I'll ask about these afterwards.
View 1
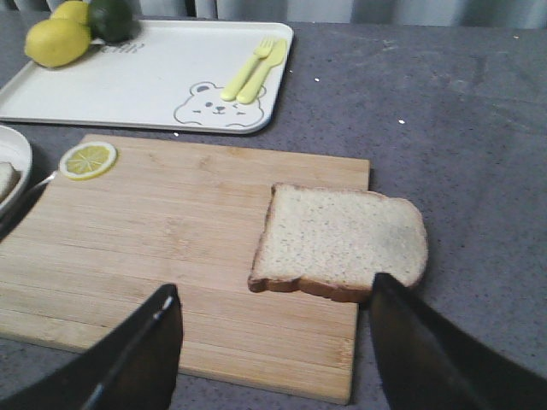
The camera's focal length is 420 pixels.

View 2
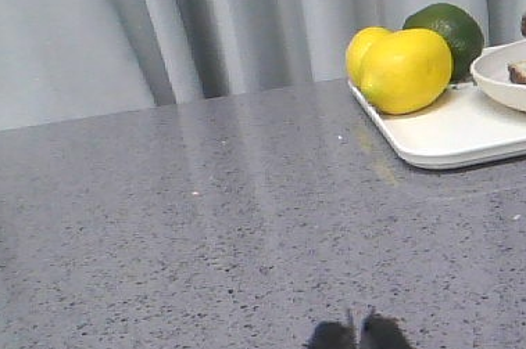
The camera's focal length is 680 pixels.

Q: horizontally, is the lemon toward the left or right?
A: Right
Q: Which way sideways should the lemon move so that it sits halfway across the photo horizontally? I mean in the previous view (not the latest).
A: Right
